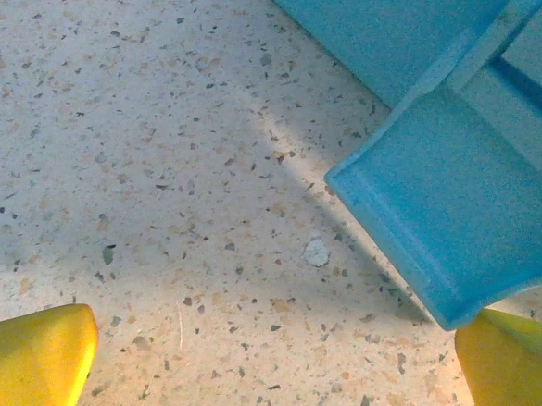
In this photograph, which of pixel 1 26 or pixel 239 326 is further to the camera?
pixel 1 26

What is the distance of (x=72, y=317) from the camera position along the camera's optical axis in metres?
0.085

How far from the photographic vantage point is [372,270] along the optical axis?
10.4 centimetres

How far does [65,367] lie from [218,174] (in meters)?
0.065

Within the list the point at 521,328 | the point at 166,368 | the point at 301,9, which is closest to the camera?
the point at 521,328

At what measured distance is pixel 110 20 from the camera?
138 mm

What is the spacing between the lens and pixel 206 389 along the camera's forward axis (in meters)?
0.097

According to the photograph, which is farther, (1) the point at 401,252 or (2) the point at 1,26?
(2) the point at 1,26

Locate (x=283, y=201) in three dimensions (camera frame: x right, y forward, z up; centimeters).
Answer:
(0.4, 11.2, 0.1)

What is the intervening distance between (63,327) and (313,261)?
65mm

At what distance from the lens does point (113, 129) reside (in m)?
0.123

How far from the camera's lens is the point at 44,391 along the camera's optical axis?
0.248 feet

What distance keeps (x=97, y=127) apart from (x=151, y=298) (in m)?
0.063

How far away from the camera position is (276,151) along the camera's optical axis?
11.7 cm

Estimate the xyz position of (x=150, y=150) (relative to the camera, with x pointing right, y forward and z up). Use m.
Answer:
(-0.040, 0.120, 0.018)

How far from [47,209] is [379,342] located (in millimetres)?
109

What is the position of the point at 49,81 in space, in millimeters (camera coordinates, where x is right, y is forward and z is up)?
(-82, 131, 45)

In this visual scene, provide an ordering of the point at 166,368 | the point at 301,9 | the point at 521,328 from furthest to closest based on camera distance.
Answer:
the point at 301,9, the point at 166,368, the point at 521,328

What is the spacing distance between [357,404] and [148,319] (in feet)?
0.201

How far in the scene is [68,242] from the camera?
0.368 ft

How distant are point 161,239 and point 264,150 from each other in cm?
4.3

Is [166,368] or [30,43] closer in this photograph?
[166,368]

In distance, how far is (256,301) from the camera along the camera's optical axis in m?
0.104
